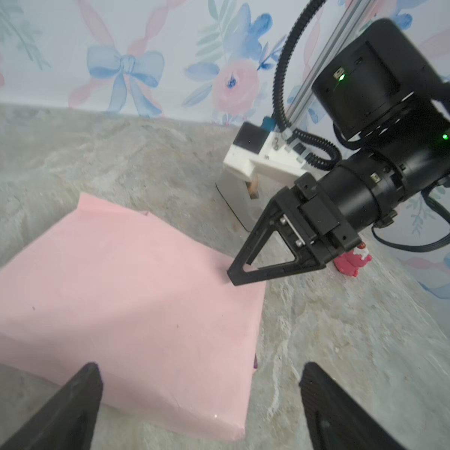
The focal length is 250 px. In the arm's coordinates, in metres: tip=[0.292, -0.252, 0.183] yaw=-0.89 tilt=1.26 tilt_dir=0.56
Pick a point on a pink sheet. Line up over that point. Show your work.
Pink sheet: pixel (116, 293)
Going straight down, the gripper lands at: (133, 435)
Offset right in the image ≈ -0.040 m
Offset up in the image ≈ 0.075 m
Image right, in the arm's axes = (cos(yaw), sin(yaw)) = (cos(-0.89), sin(-0.89)) = (0.629, -0.777)
Image up, in the arm's axes = (-sin(yaw), cos(yaw)) = (0.777, 0.629)
Move = offset right × image right + offset up × image up = -0.040 × (0.629, -0.777) + 0.075 × (0.777, 0.629) = (0.033, 0.078) m
Goal = tip + move = (0.292, -0.252) + (0.033, 0.078) = (0.325, -0.174) m
Length of the move = √(0.033² + 0.078²) = 0.085 m
Lined up before the move (within 0.02 m)? 0.085 ≥ 0.02, so no
